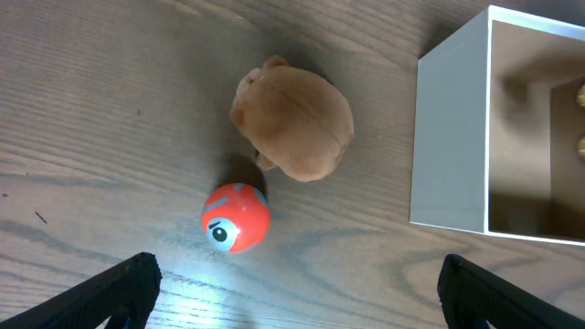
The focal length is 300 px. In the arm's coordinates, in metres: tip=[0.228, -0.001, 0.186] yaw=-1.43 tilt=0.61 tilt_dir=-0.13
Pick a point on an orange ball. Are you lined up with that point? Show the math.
Orange ball: pixel (236, 213)
Going straight down, the gripper lands at: (258, 229)
Error right in the image ≈ -0.017 m
Error up in the image ≈ 0.014 m
Image right, in the arm's axes = (cos(yaw), sin(yaw)) = (cos(-1.43), sin(-1.43)) = (0.140, -0.990)
Image up, in the arm's axes = (-sin(yaw), cos(yaw)) = (0.990, 0.140)
Move = error right · image right + error up · image up = -0.017 · (0.140, -0.990) + 0.014 · (0.990, 0.140) = (0.011, 0.019) m
Goal = tip + move = (0.228, -0.001) + (0.011, 0.019) = (0.239, 0.018) m
Length of the move = √(0.011² + 0.019²) = 0.022 m
Lined up (within 0.02 m)? 0.022 ≥ 0.02, so no
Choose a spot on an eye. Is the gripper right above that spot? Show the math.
Eye: pixel (222, 228)
Going straight down, the gripper lands at: (258, 229)
Error right in the image ≈ -0.027 m
Error up in the image ≈ 0.001 m
Image right, in the arm's axes = (cos(yaw), sin(yaw)) = (cos(-1.43), sin(-1.43)) = (0.140, -0.990)
Image up, in the arm's axes = (-sin(yaw), cos(yaw)) = (0.990, 0.140)
Move = error right · image right + error up · image up = -0.027 · (0.140, -0.990) + 0.001 · (0.990, 0.140) = (-0.003, 0.027) m
Goal = tip + move = (0.228, -0.001) + (-0.003, 0.027) = (0.225, 0.026) m
Length of the move = √((-0.003)² + 0.027²) = 0.027 m
Lined up (within 0.02 m)? 0.027 ≥ 0.02, so no
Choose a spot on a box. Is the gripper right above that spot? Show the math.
Box: pixel (498, 167)
Going straight down, the gripper lands at: (258, 229)
Error right in the image ≈ 0.280 m
Error up in the image ≈ 0.066 m
Image right, in the arm's axes = (cos(yaw), sin(yaw)) = (cos(-1.43), sin(-1.43)) = (0.140, -0.990)
Image up, in the arm's axes = (-sin(yaw), cos(yaw)) = (0.990, 0.140)
Move = error right · image right + error up · image up = 0.280 · (0.140, -0.990) + 0.066 · (0.990, 0.140) = (0.105, -0.268) m
Goal = tip + move = (0.228, -0.001) + (0.105, -0.268) = (0.333, -0.269) m
Length of the move = √(0.105² + (-0.268)²) = 0.288 m
Lined up (within 0.02 m)? 0.288 ≥ 0.02, so no
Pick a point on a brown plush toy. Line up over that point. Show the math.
Brown plush toy: pixel (291, 111)
Going straight down, the gripper lands at: (258, 229)
Error right in the image ≈ 0.021 m
Error up in the image ≈ 0.091 m
Image right, in the arm's axes = (cos(yaw), sin(yaw)) = (cos(-1.43), sin(-1.43)) = (0.140, -0.990)
Image up, in the arm's axes = (-sin(yaw), cos(yaw)) = (0.990, 0.140)
Move = error right · image right + error up · image up = 0.021 · (0.140, -0.990) + 0.091 · (0.990, 0.140) = (0.093, -0.008) m
Goal = tip + move = (0.228, -0.001) + (0.093, -0.008) = (0.321, -0.009) m
Length of the move = √(0.093² + (-0.008)²) = 0.093 m
Lined up to begin with (within 0.02 m)? 0.093 ≥ 0.02, so no
